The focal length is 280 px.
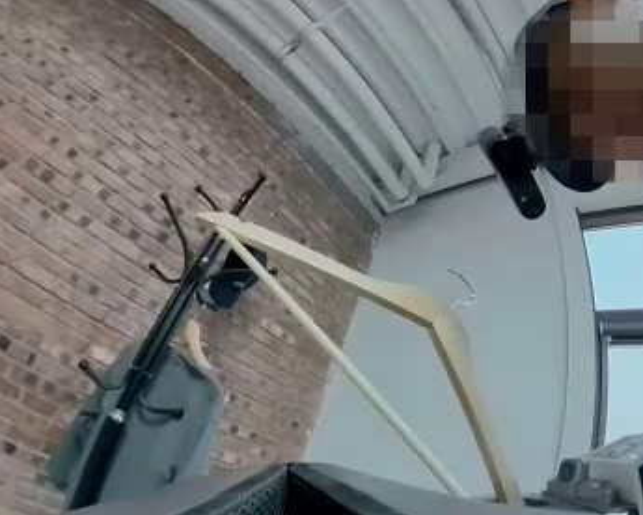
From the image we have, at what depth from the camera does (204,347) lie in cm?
96.7

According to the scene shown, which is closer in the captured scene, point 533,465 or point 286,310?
point 533,465

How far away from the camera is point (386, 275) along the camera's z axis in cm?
171.1

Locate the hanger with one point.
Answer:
(340,344)

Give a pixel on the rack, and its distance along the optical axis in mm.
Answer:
(163,333), 624 mm

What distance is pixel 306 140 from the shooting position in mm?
1651

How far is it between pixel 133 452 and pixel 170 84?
1.41m

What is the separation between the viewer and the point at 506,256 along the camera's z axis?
1355 mm

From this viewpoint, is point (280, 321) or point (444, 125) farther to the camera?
point (444, 125)

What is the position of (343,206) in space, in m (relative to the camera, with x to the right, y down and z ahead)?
(0.137, -0.314, 1.767)

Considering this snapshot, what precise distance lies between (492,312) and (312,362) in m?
0.90

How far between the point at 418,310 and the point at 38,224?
1070mm

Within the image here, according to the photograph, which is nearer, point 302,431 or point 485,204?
point 302,431

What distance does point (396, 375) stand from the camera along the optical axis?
1244 mm

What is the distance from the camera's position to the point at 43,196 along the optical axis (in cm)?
68.4

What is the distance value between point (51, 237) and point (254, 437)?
1.10 metres

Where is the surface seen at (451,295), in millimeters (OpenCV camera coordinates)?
(665, 173, 1385)

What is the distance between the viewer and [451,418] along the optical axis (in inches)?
38.60

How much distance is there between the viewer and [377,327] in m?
1.49
